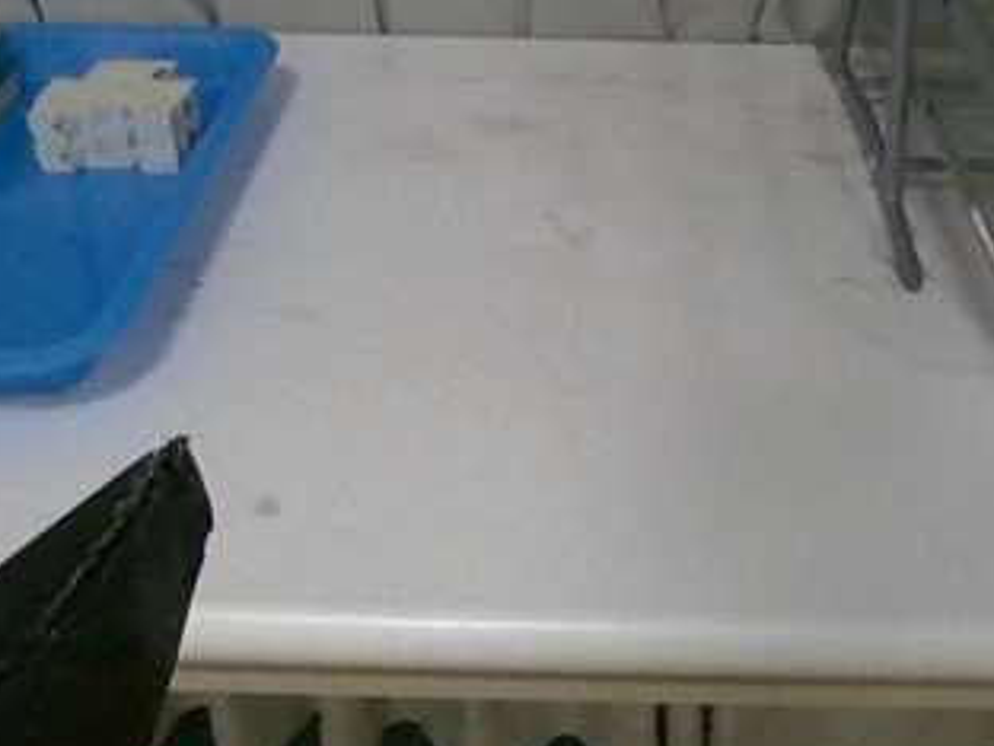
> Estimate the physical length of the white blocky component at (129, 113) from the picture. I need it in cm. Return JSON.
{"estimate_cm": 8.6}
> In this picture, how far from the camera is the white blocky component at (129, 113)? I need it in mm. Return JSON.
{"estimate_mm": 644}
